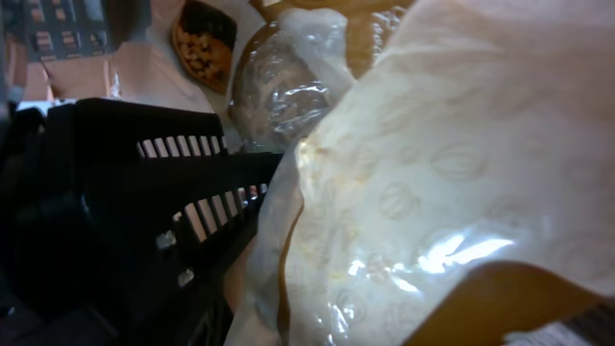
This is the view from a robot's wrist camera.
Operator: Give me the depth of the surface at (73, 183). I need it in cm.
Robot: Maybe 8.3 cm.
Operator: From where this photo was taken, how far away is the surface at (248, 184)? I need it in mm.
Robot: Around 120 mm.
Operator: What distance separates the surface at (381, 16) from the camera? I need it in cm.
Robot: Approximately 9.2 cm.
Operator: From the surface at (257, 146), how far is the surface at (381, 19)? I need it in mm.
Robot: 70 mm
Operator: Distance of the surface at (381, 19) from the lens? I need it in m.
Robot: It's about 0.092 m away.
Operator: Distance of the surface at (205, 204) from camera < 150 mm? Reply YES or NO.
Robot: YES.
